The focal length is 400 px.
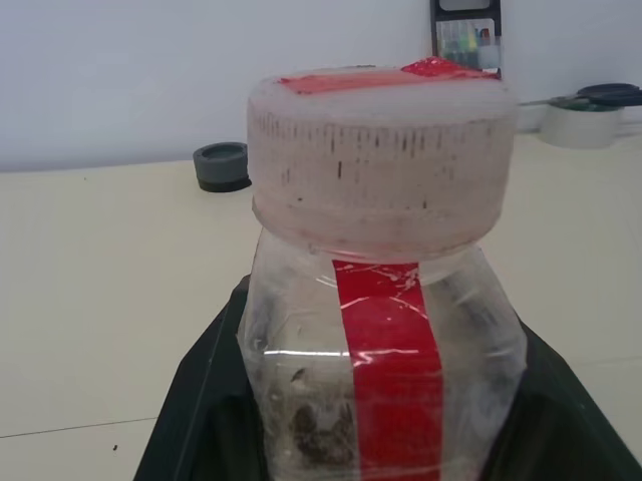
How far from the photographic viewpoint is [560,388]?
0.211ft

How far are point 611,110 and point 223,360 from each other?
58.2cm

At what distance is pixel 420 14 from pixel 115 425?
0.538 m

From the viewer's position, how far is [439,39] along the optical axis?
1.527ft

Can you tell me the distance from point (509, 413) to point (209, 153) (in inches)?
17.17

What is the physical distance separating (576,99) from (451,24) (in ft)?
0.658

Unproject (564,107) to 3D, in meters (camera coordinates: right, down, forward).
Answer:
(0.312, -0.173, 0.501)

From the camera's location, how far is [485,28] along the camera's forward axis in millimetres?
467

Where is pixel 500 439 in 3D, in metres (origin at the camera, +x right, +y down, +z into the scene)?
(0.030, 0.034, 0.066)

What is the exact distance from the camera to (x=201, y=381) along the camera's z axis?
6.1cm

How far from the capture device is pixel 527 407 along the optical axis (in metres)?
0.064

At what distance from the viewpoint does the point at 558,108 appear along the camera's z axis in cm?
50.5

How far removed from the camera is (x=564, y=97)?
54.0 cm

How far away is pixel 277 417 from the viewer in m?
0.062

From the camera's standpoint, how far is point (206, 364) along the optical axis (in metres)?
0.065

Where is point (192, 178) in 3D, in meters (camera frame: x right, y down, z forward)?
(-0.154, -0.076, 0.471)
